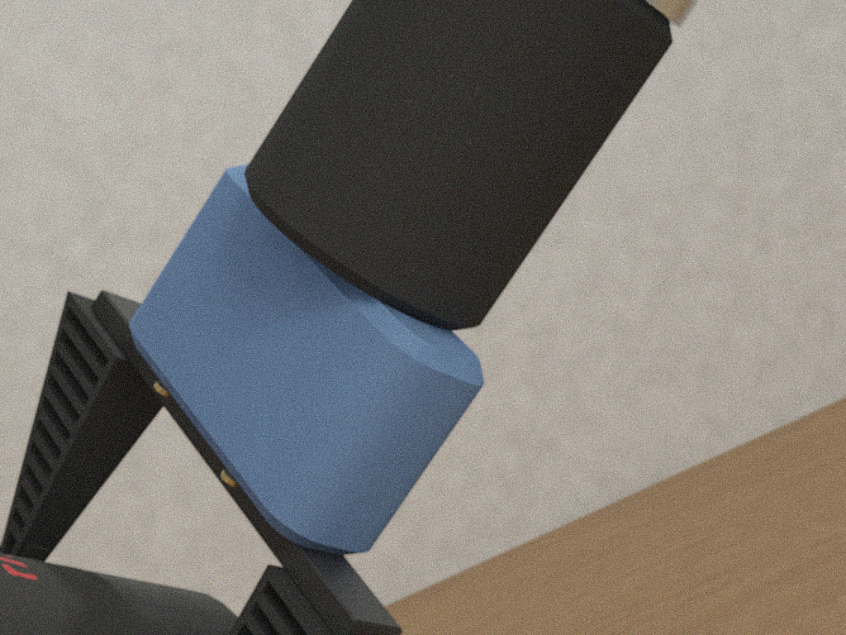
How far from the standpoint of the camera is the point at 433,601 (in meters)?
3.56

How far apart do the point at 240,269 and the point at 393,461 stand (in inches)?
2.27

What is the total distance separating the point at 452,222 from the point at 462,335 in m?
3.37

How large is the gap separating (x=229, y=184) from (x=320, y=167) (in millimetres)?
47

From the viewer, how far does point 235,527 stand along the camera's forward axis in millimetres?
3468

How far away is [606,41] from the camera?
0.985 feet

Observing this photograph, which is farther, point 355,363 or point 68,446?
point 68,446

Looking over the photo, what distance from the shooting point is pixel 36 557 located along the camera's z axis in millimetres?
385

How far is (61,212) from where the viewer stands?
10.763 ft

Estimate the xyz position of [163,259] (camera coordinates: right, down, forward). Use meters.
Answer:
(-0.559, -0.125, 3.374)

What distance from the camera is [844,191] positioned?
412.1cm

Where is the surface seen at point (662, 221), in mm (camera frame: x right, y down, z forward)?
(594, -239, 3892)

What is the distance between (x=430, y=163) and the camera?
0.989 ft

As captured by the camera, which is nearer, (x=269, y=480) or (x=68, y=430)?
(x=269, y=480)

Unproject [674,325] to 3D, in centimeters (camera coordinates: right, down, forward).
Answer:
(62.9, 2.0, 392.0)

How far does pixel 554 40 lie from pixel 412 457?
8.7 centimetres

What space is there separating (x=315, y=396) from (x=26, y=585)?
80mm

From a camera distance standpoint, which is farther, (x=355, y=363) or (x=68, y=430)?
(x=68, y=430)

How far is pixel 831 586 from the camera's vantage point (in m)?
3.02

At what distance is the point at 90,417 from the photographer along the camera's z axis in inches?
14.62

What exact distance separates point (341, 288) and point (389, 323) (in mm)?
15
